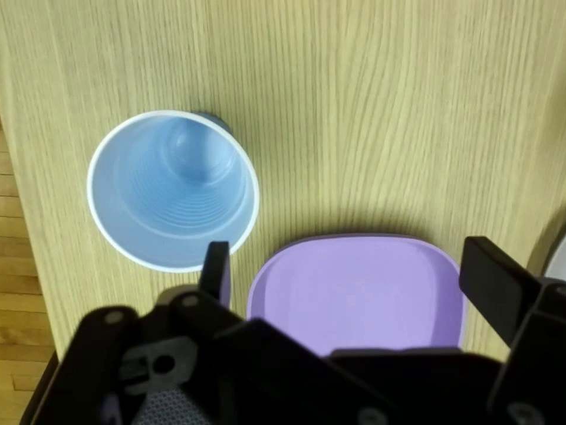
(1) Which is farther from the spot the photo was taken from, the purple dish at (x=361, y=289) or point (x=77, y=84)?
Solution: the purple dish at (x=361, y=289)
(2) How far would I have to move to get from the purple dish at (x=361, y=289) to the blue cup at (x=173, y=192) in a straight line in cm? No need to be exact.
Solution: 18cm
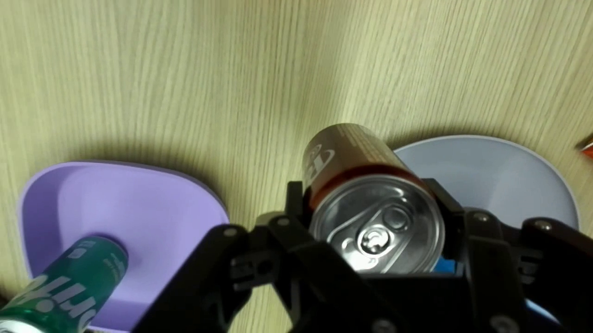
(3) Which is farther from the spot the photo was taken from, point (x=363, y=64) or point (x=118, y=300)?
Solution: point (x=118, y=300)
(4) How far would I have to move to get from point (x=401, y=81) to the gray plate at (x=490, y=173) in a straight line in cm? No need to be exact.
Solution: 12cm
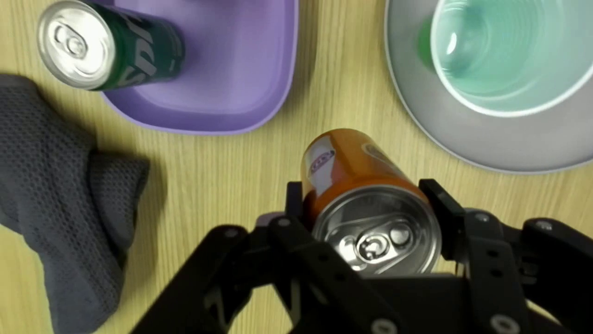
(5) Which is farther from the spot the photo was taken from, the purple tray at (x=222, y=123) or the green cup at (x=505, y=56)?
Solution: the purple tray
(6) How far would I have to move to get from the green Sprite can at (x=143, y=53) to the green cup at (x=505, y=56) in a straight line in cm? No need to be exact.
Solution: 27cm
